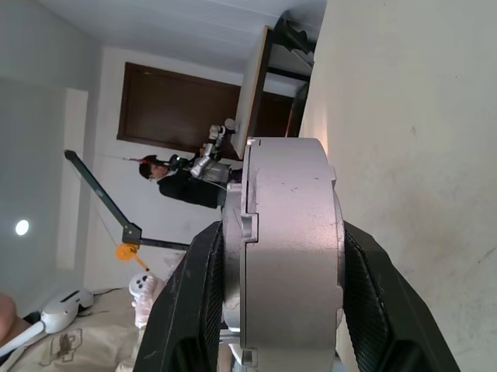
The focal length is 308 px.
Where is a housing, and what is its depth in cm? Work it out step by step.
Location: (292, 256)
Endpoints: (241, 254), (343, 254)
Size in the image = 343 − 241 = 102 px
Physical size ≈ 2.6 cm
Depth = focal length × physical size ÷ size in the image = 308 × 2.6 ÷ 102 = 7.9 cm
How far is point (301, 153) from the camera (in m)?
0.097
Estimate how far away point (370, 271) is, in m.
0.072
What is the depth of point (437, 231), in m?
0.227
